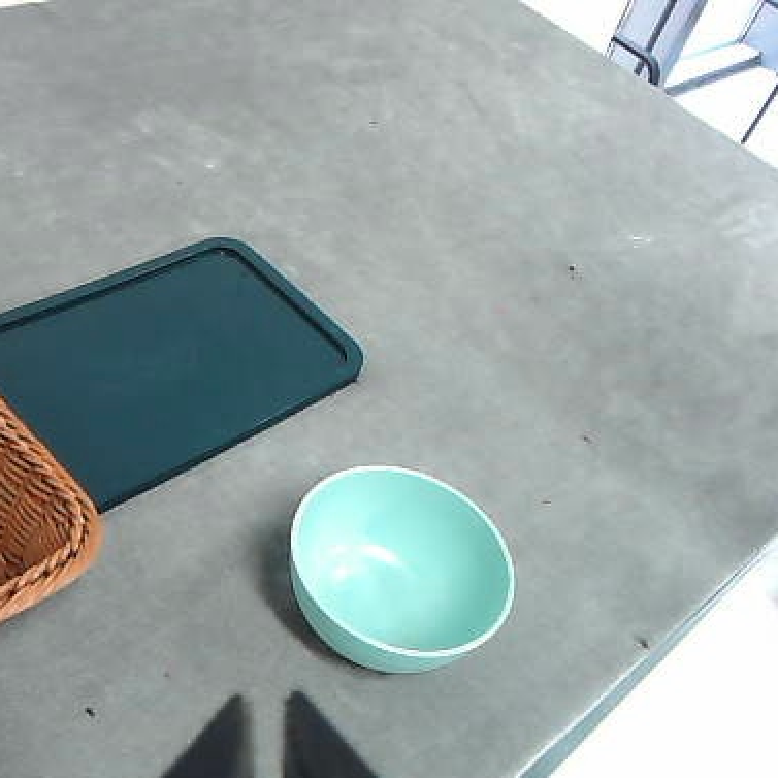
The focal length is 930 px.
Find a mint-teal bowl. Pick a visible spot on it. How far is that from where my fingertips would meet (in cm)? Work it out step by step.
Where the fingertips would meet: pixel (276, 721), depth: about 12.3 cm
Mint-teal bowl: pixel (403, 576), depth: about 52.8 cm
Ahead = object depth - fingertip depth = 52.8 - 12.3 = 40.5 cm
Right of the fingertips: about 7.5 cm
Down from the fingertips: about 1.6 cm
Distance = sqrt(ahead^2 + right^2 + down^2) = sqrt(40.5^2 + 7.5^2 + 1.6^2) = 41.2 cm
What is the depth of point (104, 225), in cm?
69.5
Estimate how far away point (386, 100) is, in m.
0.897
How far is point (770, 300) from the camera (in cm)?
81.0
